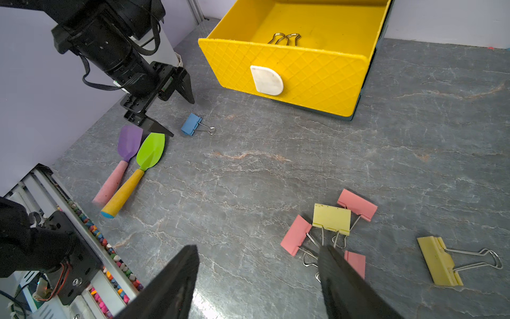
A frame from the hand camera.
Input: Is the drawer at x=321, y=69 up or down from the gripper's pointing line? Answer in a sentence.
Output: In the gripper frame, the vertical direction toward the drawer at x=321, y=69 is up.
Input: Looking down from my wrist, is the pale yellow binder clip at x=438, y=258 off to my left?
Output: No
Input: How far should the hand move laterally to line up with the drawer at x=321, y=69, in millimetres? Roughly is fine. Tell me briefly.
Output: Probably 59 millimetres to the right.
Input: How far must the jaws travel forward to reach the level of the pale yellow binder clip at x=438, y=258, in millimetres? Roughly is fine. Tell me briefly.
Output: Roughly 86 millimetres.
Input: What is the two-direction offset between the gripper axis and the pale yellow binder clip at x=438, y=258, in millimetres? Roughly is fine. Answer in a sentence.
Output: You'd move 227 millimetres to the right and 120 millimetres down.
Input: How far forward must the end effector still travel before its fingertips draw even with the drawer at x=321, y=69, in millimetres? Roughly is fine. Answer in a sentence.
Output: The drawer at x=321, y=69 is 120 millimetres ahead.
